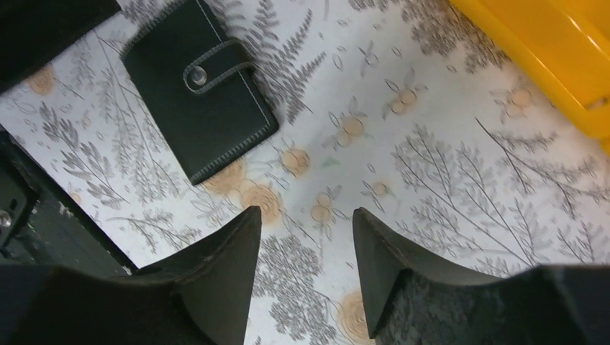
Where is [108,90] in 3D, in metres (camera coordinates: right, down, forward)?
(-0.155, -0.067, 0.240)

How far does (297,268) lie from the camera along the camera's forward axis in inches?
8.59

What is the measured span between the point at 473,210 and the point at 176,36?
0.706ft

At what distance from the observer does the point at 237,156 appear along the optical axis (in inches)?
8.05

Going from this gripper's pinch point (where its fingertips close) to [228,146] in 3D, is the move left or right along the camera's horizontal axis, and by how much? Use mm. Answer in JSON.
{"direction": "left", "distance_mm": 50}

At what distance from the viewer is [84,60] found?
0.242m

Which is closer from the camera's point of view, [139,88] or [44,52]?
[44,52]

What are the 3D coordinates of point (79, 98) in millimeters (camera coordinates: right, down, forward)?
(-184, -63, 247)

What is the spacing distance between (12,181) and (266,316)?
0.244 meters

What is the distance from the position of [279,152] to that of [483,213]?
133mm

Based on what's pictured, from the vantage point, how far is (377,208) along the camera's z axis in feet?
0.656

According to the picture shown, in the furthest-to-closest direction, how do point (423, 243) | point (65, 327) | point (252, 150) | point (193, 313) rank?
point (252, 150), point (423, 243), point (193, 313), point (65, 327)

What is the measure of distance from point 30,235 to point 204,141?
0.209 m

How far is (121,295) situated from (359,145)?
16.9 cm

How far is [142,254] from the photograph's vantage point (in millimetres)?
249

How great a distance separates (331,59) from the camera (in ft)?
0.644

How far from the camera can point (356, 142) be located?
19.8cm

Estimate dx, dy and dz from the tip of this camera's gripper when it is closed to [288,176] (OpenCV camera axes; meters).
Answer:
(-0.013, -0.018, 0.063)

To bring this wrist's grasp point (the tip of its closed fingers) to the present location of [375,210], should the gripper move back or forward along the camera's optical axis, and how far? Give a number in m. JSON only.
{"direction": "forward", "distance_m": 0.051}

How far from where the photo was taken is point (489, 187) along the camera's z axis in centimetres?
18.3

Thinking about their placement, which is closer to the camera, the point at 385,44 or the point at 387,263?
the point at 387,263

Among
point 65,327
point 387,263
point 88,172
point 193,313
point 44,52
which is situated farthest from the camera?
point 88,172

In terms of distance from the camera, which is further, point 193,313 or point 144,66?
point 144,66

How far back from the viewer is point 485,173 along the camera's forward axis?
182 millimetres

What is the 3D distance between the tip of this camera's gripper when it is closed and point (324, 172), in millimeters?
61

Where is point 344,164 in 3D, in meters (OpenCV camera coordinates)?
(0.024, -0.008, 0.202)

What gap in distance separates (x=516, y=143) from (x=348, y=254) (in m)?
0.121
